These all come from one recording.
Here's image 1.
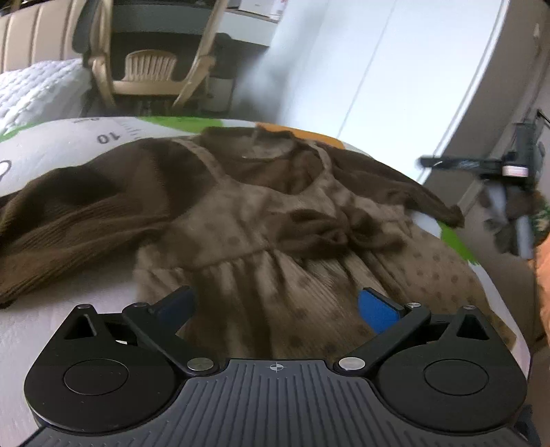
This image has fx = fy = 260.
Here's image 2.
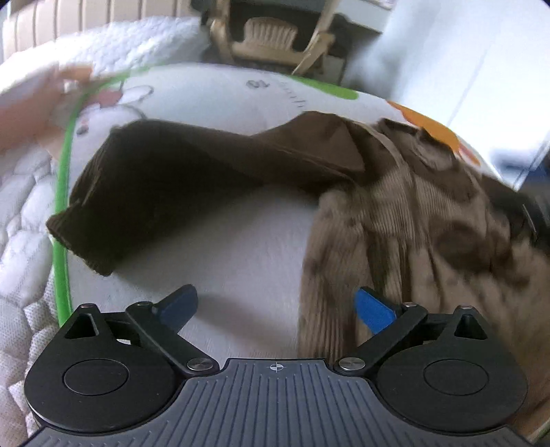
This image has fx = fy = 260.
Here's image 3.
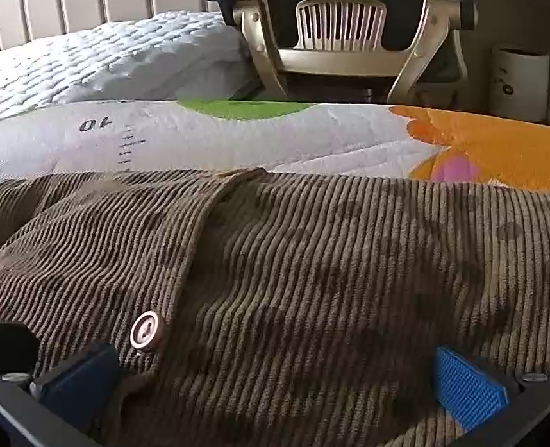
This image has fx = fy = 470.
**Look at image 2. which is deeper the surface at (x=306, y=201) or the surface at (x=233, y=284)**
surface at (x=306, y=201)

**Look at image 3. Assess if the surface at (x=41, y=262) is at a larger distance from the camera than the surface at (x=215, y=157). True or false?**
false

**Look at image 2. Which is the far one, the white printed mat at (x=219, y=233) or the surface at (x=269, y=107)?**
surface at (x=269, y=107)

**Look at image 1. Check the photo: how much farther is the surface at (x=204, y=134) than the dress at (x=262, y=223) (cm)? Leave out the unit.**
6.4

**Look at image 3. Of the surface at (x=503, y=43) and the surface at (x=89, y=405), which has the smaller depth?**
surface at (x=89, y=405)

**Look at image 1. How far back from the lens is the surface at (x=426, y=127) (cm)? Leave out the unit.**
61.7

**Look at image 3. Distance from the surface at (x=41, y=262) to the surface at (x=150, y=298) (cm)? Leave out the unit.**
5.2

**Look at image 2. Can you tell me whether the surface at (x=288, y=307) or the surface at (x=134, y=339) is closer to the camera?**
surface at (x=134, y=339)

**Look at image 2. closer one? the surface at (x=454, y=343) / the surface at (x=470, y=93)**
surface at (x=454, y=343)

